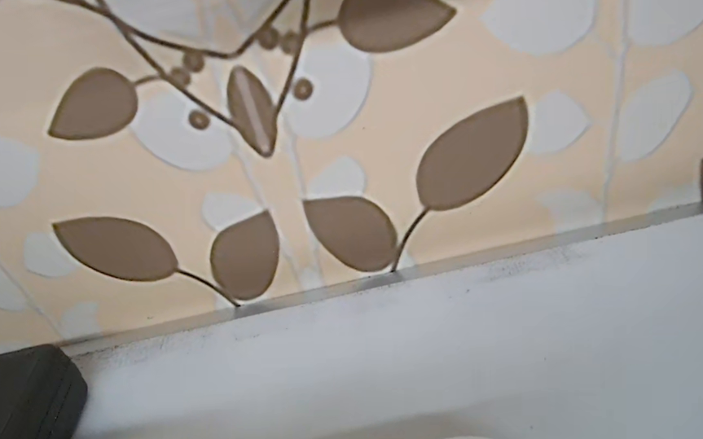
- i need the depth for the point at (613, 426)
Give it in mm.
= 364
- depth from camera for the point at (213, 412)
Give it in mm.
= 437
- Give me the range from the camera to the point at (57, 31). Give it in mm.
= 393
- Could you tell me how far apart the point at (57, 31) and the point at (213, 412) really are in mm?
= 304
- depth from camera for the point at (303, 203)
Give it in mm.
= 491
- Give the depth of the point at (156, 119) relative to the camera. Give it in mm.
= 437
